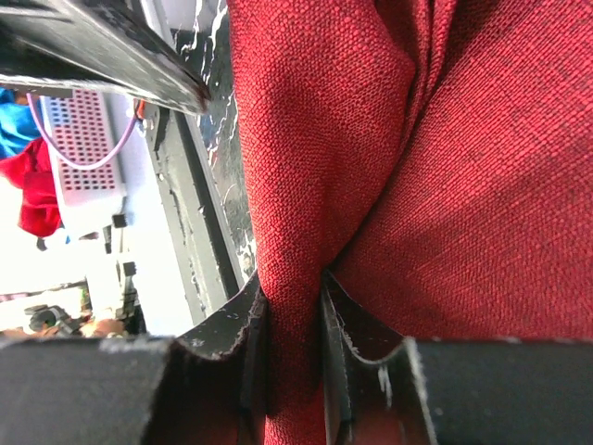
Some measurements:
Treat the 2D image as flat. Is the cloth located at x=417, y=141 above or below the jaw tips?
above

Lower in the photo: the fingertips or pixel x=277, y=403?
pixel x=277, y=403

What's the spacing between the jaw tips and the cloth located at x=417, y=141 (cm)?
7.3 centimeters

